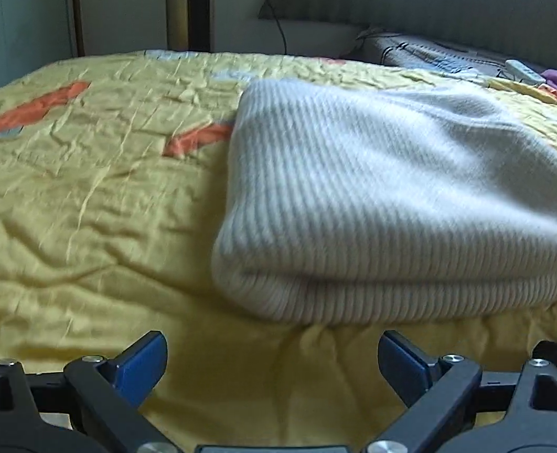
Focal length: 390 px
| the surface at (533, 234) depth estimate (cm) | 17 |
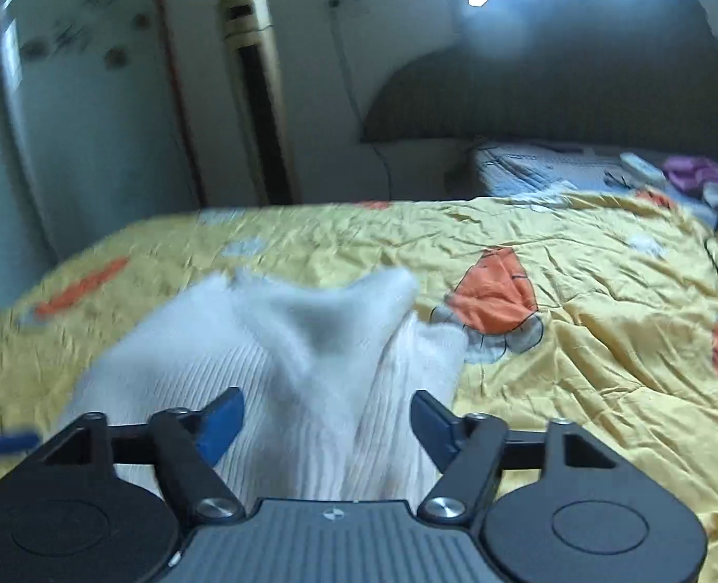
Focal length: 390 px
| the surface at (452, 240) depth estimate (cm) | 51 |
